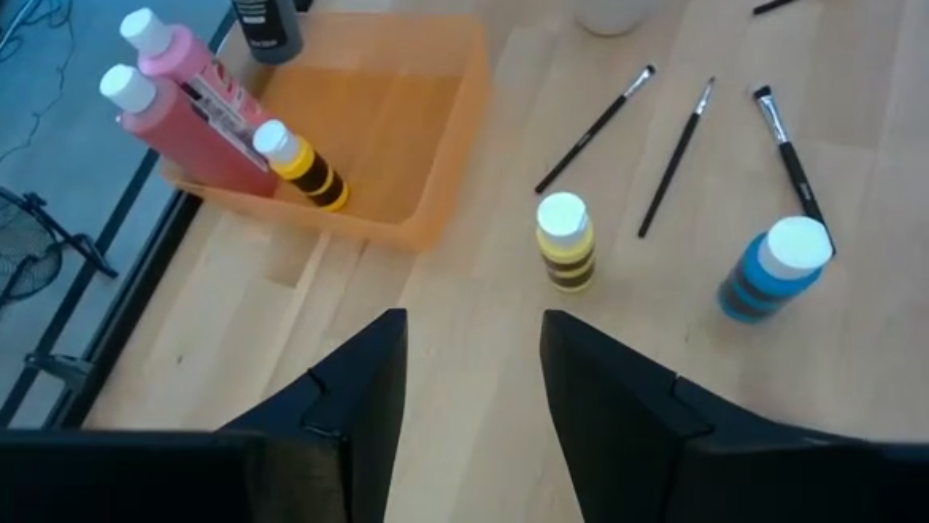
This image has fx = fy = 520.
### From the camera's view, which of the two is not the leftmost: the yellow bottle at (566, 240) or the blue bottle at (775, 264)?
The blue bottle.

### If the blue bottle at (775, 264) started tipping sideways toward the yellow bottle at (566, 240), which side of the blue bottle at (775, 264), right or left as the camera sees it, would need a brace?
Left.

